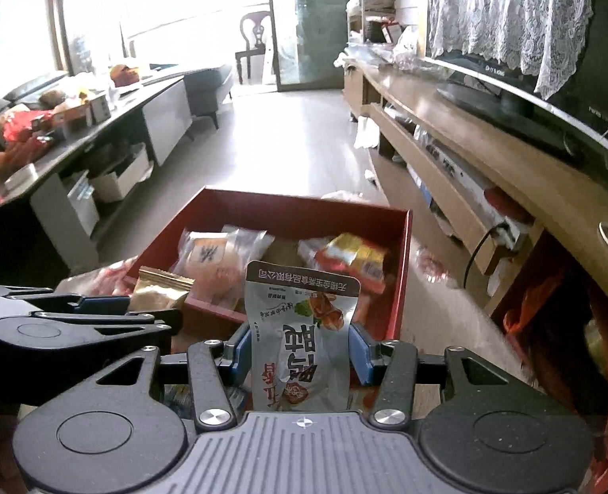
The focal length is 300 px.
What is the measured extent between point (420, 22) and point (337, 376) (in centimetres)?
108.6

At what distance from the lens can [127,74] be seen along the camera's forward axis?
4.461ft

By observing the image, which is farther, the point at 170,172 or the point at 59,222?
the point at 170,172

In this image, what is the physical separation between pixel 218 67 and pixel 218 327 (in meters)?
1.65

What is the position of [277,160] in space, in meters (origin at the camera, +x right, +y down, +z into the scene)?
(-0.114, -0.371, 1.229)

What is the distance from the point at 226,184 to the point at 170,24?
3.12 metres

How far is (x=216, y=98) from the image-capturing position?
1.51 m

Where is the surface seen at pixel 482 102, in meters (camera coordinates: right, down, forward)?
(0.436, -0.361, 0.569)

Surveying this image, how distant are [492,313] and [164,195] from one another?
44.37 inches

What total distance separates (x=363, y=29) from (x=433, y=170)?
133.2cm

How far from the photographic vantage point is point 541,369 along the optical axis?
29.7 centimetres

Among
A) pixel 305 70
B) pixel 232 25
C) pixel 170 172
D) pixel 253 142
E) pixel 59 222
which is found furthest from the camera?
pixel 232 25

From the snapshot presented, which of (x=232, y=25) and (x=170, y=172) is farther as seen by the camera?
(x=232, y=25)

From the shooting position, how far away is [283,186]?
1.05 meters

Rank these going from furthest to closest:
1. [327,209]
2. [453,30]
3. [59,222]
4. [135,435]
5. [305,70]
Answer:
1. [305,70]
2. [453,30]
3. [59,222]
4. [327,209]
5. [135,435]

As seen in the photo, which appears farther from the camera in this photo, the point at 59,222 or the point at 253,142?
the point at 253,142

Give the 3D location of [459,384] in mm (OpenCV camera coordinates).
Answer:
(41, 35, 63)

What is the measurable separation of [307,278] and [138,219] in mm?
1026

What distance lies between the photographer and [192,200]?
366mm

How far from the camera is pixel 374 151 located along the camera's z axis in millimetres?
945

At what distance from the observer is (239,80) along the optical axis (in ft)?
9.64

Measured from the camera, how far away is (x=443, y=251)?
0.58 m

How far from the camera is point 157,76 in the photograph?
4.620 feet
